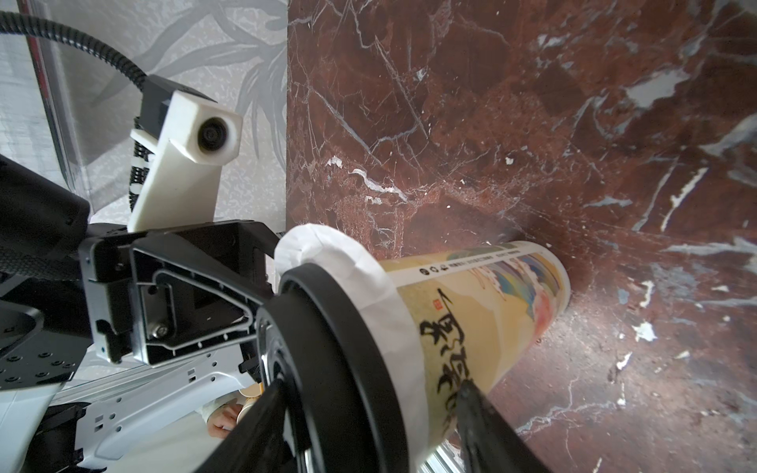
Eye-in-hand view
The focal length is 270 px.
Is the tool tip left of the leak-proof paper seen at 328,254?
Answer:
No.
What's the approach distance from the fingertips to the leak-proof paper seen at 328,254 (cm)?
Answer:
About 2.0cm.
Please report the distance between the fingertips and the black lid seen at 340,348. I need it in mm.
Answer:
About 27mm.
